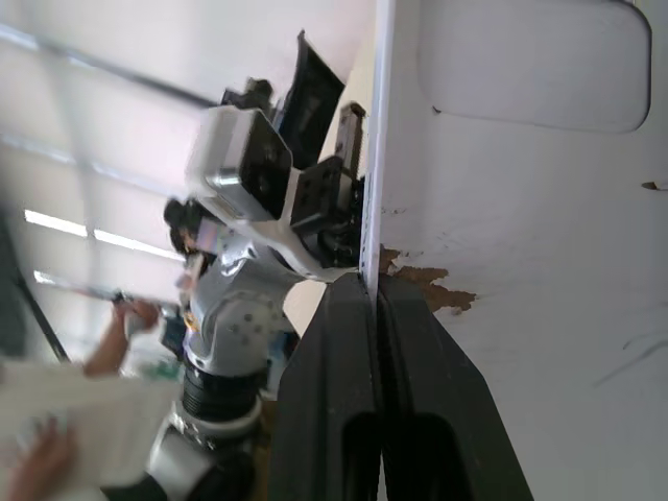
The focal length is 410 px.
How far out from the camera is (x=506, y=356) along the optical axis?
0.11m

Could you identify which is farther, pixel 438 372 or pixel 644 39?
pixel 644 39

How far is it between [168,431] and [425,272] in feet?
0.83

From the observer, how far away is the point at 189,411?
0.28 metres

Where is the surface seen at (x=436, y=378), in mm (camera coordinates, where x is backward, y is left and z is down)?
(-63, -17, 20)

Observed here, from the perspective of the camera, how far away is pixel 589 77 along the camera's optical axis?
0.411 feet

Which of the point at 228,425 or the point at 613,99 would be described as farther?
the point at 228,425

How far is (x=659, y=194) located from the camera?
122 mm

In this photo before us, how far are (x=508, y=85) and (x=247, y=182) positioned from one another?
10.2cm

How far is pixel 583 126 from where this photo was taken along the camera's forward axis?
0.400 ft

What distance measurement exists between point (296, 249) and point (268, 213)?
0.03 m

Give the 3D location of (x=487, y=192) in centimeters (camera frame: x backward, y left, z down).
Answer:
(-11.1, -4.3, -1.6)

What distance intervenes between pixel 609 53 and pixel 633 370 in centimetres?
9.7

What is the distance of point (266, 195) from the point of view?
186mm

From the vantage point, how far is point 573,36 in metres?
0.13

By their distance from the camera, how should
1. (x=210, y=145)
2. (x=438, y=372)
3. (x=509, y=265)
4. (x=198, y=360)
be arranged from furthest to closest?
(x=198, y=360), (x=210, y=145), (x=509, y=265), (x=438, y=372)

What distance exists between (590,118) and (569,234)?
0.04 m

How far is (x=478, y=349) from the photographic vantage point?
10.8 cm

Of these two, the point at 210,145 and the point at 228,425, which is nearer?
the point at 210,145

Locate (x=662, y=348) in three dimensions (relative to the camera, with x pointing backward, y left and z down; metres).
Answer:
(-0.114, -0.094, 0.028)

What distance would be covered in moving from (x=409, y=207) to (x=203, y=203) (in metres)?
0.10

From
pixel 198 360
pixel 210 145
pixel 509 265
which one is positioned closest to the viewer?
pixel 509 265

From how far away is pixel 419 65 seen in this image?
11.7 cm
